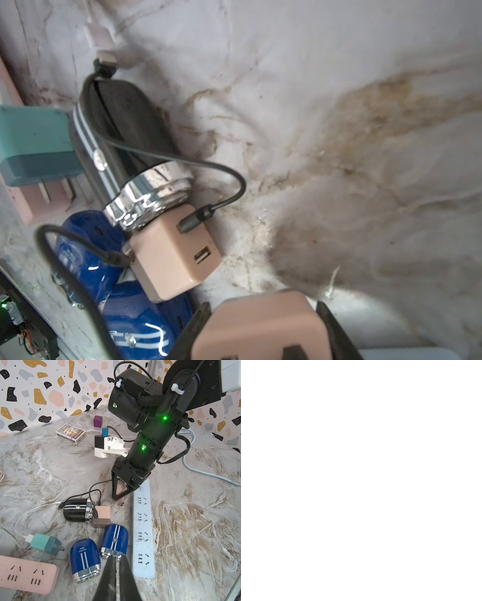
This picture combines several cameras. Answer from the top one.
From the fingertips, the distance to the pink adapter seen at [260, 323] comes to 0.035m.
